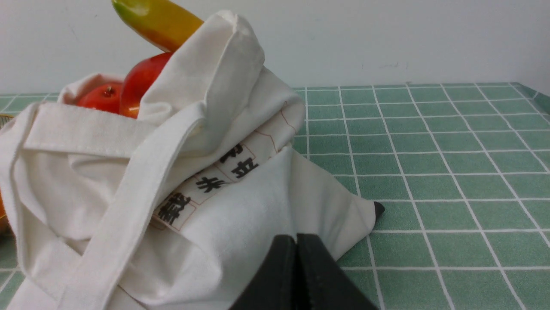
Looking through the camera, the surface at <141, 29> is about 273 millimetres away.
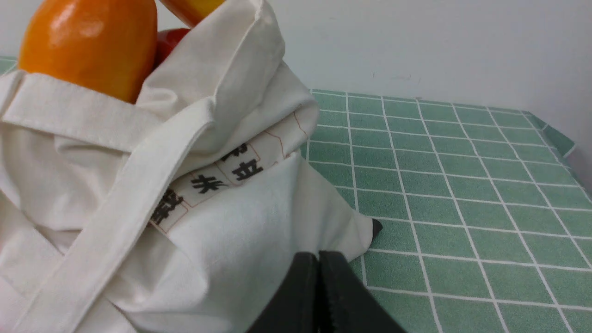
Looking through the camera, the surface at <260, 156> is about 197 millimetres away.
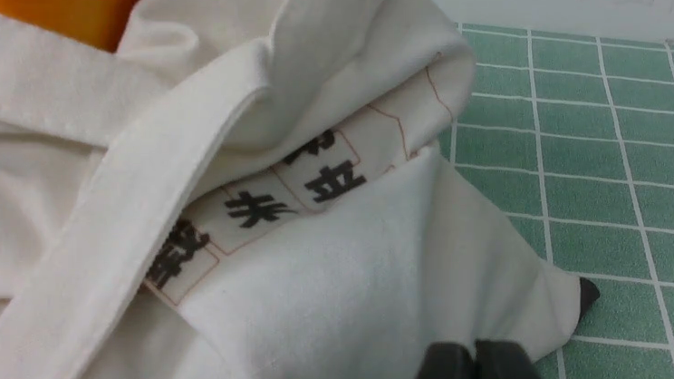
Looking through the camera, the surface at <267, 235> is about 195 millimetres away.
